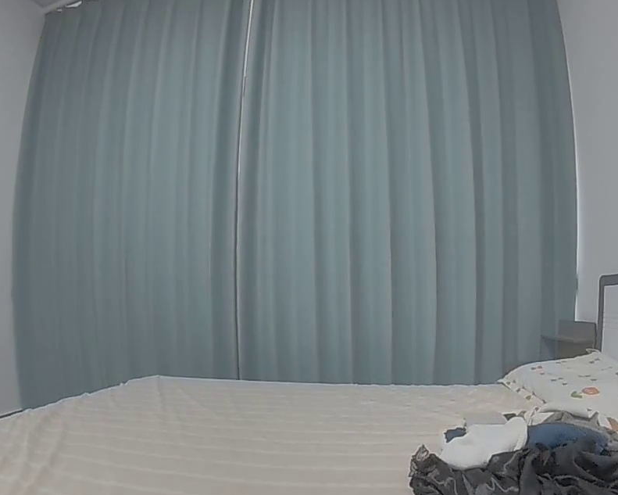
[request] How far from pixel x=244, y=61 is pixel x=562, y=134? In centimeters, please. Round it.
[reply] Estimated: 171 cm.
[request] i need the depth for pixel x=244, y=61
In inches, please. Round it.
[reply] Roughly 88 in.
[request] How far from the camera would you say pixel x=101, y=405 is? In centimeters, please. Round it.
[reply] Somewhere near 122 cm.
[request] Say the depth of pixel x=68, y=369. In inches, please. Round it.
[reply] Pixel x=68, y=369 sits about 90 in away.
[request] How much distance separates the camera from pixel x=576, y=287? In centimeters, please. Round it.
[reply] Maybe 173 cm.
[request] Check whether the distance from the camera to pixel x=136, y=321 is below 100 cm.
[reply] no
